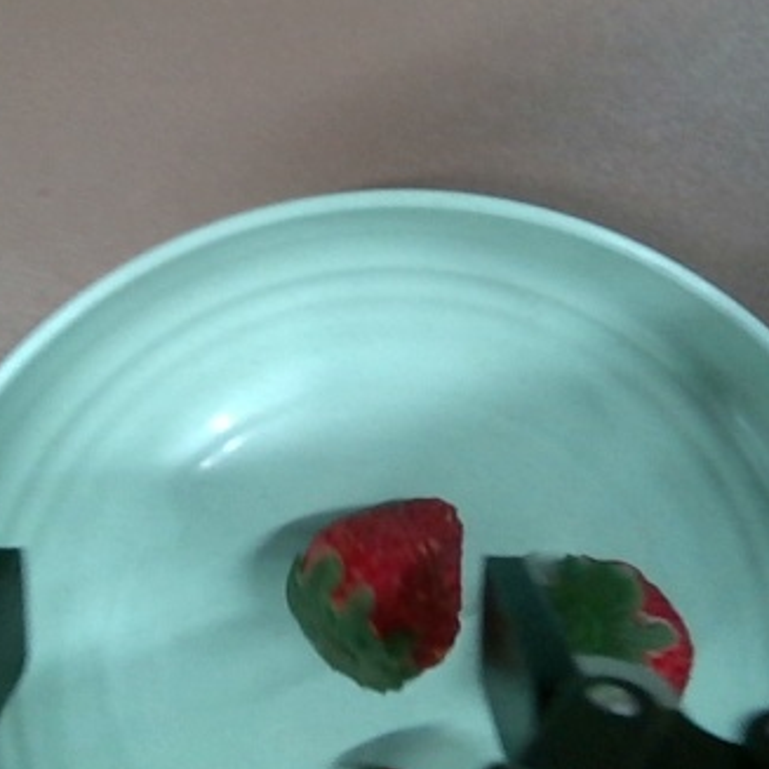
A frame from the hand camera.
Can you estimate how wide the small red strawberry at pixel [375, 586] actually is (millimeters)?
I'd estimate 31mm.

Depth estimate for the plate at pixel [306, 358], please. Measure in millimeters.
Looks like 184mm.

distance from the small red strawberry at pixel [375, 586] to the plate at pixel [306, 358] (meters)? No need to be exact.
0.05m or so.

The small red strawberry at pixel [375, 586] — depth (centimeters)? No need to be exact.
The small red strawberry at pixel [375, 586] sits about 16cm away.

